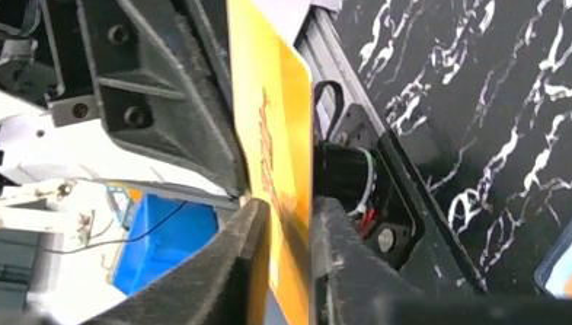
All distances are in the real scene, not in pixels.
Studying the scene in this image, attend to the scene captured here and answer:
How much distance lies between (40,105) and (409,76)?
0.328 meters

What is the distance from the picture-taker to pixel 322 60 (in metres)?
0.772

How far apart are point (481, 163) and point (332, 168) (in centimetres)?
14.3

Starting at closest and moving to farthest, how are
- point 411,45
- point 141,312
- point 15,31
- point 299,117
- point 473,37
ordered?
point 141,312 → point 299,117 → point 15,31 → point 473,37 → point 411,45

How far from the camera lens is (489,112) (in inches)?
17.82

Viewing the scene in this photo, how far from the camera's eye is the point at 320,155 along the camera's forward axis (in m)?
0.554

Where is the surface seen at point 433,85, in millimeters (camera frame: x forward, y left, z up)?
(532, -126, 66)

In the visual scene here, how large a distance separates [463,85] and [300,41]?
397 mm

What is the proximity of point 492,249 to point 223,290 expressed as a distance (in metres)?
0.365

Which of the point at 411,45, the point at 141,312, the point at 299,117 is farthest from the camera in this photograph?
the point at 411,45

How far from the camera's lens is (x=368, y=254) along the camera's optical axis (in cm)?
10.4

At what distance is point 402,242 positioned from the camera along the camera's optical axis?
518 millimetres

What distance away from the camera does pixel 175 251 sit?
920 millimetres

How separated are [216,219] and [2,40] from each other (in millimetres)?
621

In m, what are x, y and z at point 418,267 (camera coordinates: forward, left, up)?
(0.498, -0.105, -0.083)

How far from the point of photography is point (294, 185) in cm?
13.3

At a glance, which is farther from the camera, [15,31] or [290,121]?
[15,31]

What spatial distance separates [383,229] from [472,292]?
0.421ft

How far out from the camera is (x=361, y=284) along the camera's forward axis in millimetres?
89

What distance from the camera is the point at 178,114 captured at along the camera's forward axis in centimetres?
20.8

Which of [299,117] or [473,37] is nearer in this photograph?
[299,117]

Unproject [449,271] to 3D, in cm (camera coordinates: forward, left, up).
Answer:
(46.0, -12.0, -8.0)

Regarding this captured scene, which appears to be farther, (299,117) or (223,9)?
(223,9)
